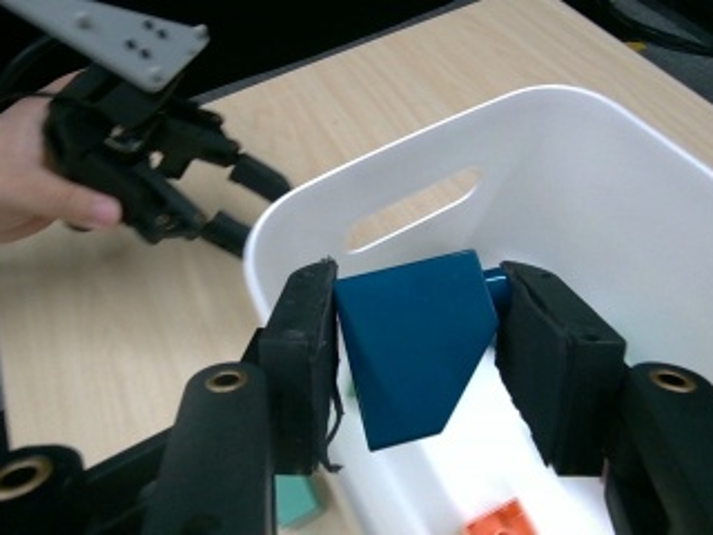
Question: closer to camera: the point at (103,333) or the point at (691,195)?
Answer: the point at (691,195)

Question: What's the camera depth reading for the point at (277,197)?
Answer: about 33.8cm

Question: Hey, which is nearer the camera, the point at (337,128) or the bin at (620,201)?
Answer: the bin at (620,201)

